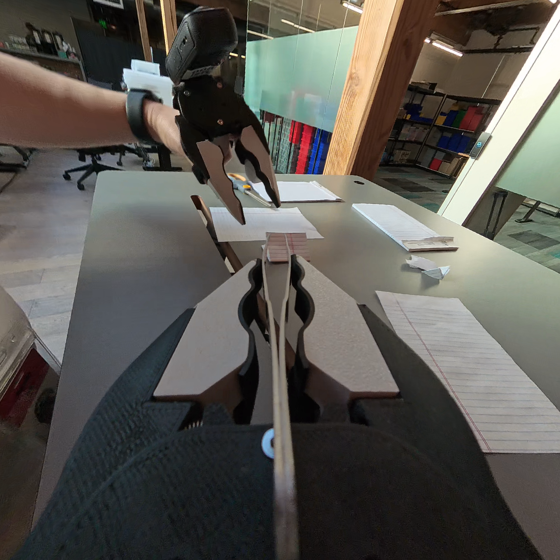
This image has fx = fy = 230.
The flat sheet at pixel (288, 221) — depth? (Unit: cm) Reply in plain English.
The camera is 45.6 centimetres from the flat sheet at pixel (288, 221).
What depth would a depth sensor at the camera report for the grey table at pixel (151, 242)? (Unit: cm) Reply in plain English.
33.2 centimetres from the camera.
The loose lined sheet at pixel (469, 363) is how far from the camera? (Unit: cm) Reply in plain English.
It's 24.8 centimetres away.
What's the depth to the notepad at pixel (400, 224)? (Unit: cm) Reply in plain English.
It's about 51.7 centimetres away.
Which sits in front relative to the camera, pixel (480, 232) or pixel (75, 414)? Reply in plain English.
I'd say pixel (75, 414).
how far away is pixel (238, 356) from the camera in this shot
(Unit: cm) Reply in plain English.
I'd estimate 7.4 centimetres.
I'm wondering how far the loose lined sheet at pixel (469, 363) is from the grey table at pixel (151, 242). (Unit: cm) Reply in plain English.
Looks like 41.5 centimetres.
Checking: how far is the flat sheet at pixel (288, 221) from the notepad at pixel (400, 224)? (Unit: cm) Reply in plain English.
Around 25.6 centimetres, point to point.
